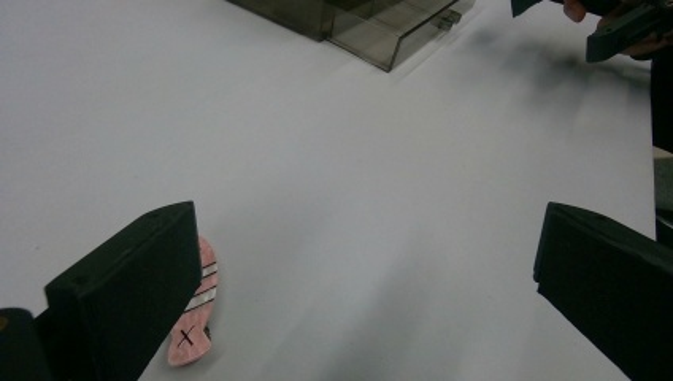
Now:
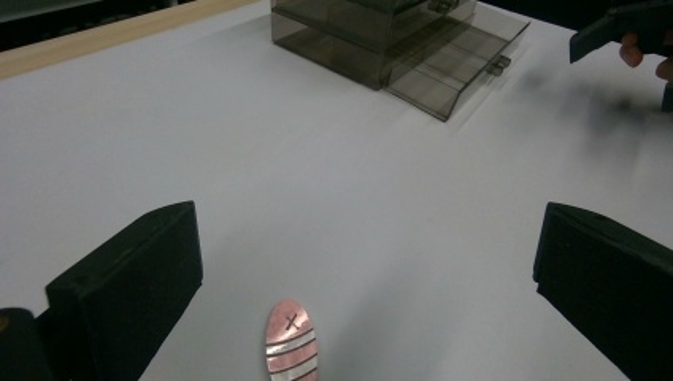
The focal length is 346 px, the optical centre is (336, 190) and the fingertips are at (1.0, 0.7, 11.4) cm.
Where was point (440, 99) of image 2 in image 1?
[387, 51]
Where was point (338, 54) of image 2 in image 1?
[279, 3]
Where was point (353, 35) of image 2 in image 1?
out of view
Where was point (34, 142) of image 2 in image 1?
out of view
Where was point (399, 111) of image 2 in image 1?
[341, 63]
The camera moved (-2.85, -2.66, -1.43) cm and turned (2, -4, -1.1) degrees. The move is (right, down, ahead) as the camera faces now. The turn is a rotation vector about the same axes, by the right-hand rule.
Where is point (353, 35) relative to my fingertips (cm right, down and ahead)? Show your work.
Match in image 1: out of view, so can't triangulate
Depth by eye ≈ 30.0 cm
Right of the camera = (x - centre x) × depth / focal length = (353 - 336) × 30.0 / 346 = 1.5 cm
Down from the camera = (y - centre y) × depth / focal length = (35 - 190) × 30.0 / 346 = -13.4 cm
From the fingertips = (right, down, depth) - fingertips = (1.5, -13.4, 30.0) - (1.0, 0.7, 11.4) = (0.5, -14.1, 18.6) cm
Between the fingers? no
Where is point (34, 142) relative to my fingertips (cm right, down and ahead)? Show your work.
Match in image 1: out of view, so can't triangulate
Depth by eye ≈ 23.4 cm
Right of the camera ≈ -20.7 cm
Down from the camera ≈ -3.3 cm
From the fingertips = (right, down, depth) - fingertips = (-20.7, -3.3, 23.4) - (1.0, 0.7, 11.4) = (-21.7, -4.0, 12.0) cm
Between the fingers? no
